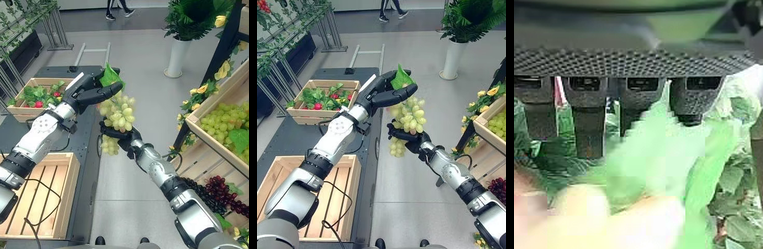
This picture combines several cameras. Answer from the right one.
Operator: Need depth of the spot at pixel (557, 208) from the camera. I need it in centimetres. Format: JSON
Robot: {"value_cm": 10.7}
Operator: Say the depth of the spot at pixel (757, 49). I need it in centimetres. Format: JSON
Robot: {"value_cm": 6.5}
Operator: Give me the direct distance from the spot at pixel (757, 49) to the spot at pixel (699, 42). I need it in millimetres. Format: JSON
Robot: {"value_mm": 9}
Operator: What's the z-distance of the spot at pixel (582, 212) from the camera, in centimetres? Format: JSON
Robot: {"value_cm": 10.4}
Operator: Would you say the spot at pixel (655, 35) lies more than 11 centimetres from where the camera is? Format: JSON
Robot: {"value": false}
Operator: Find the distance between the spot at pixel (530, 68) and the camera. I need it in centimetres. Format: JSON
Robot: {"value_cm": 8.2}
